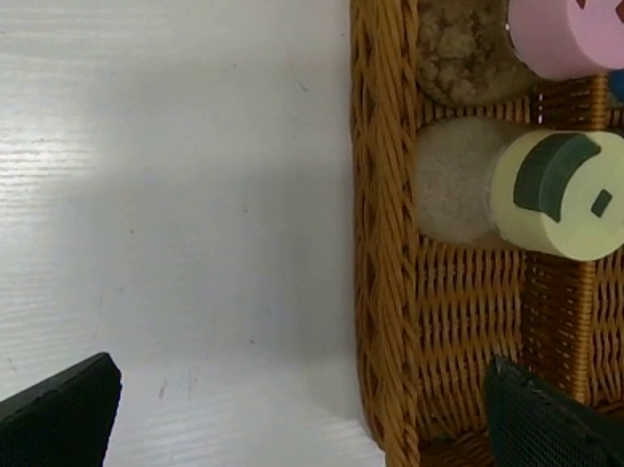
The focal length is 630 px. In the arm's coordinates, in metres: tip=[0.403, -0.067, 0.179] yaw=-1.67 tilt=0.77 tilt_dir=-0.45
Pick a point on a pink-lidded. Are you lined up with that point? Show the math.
Pink-lidded: pixel (591, 2)
Going straight down, the gripper lands at: (205, 270)
Offset right in the image ≈ 0.114 m
Offset up in the image ≈ 0.103 m
Image right, in the arm's axes = (cos(yaw), sin(yaw)) = (cos(-1.67), sin(-1.67)) = (-0.099, -0.995)
Image up, in the arm's axes = (-sin(yaw), cos(yaw)) = (0.995, -0.099)
Move = offset right × image right + offset up × image up = 0.114 × (-0.099, -0.995) + 0.103 × (0.995, -0.099) = (0.091, -0.124) m
Goal = tip + move = (0.403, -0.067) + (0.091, -0.124) = (0.494, -0.191) m
Distance to move = √(0.091² + (-0.124)²) = 0.154 m
Lined up (within 0.02 m)? 0.154 ≥ 0.02, so no
